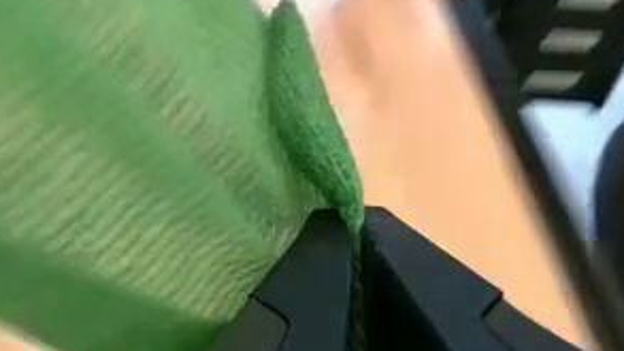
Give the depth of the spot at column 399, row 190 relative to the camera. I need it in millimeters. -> 282
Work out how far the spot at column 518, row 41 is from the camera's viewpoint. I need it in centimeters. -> 58.7
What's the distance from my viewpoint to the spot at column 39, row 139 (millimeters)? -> 97
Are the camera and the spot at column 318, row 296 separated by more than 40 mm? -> Yes
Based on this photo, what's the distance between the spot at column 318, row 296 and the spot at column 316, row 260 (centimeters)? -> 0.9
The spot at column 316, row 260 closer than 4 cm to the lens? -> No
